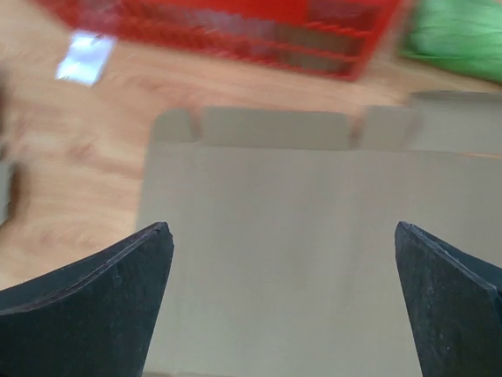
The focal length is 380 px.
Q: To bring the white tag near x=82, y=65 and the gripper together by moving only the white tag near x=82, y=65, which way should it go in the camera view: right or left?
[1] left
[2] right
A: [2]
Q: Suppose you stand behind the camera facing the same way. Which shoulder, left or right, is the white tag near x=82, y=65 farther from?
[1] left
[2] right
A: [2]
